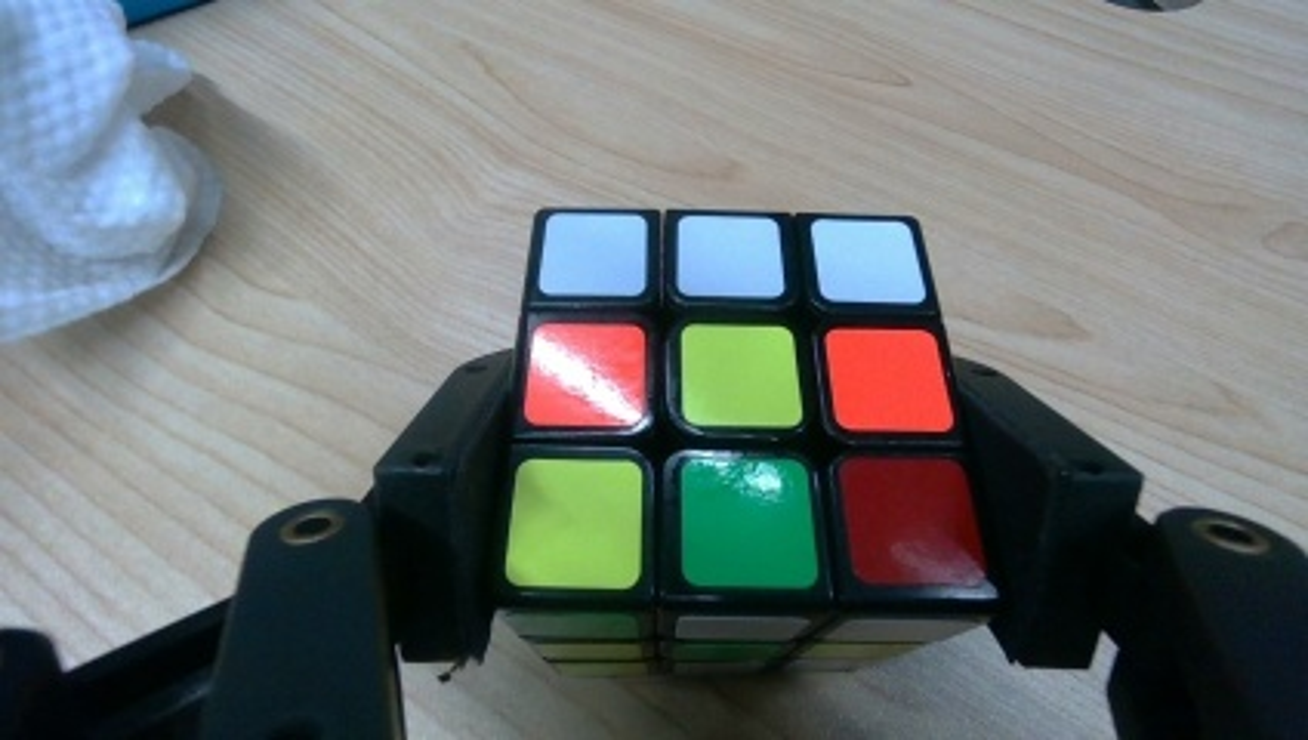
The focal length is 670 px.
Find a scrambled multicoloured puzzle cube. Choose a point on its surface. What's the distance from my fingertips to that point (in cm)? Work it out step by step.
Where the fingertips would meet: at (706, 408), depth ≈ 11.2 cm
Scrambled multicoloured puzzle cube: at (741, 534), depth ≈ 6.7 cm
Ahead = object depth - fingertip depth = 6.7 - 11.2 = -4.5 cm
Right of the fingertips ≈ 0.0 cm
Down from the fingertips ≈ 1.0 cm
Total distance = √(ahead² + right² + down²) = √((-4.5)² + 0.0² + 1.0²) = 4.6 cm
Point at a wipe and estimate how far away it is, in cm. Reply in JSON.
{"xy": [112, 192], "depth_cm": 13.4}
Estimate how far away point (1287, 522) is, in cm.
13.2
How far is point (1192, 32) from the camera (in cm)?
21.3
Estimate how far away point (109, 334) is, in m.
0.150
